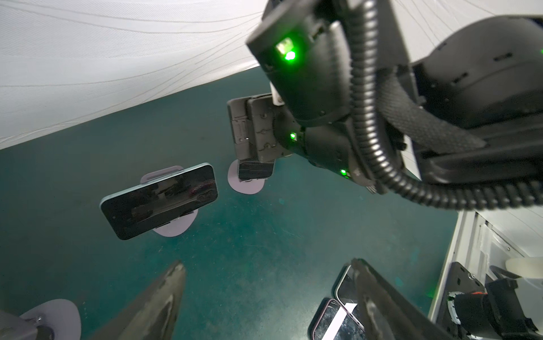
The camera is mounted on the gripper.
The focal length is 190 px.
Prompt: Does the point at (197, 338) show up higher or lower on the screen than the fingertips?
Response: lower

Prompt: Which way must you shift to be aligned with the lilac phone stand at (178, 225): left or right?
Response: left

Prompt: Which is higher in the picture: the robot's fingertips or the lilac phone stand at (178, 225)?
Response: the lilac phone stand at (178, 225)

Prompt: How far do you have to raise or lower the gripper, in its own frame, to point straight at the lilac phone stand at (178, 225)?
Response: 16 cm down

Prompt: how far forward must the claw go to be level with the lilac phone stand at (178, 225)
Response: 20 cm

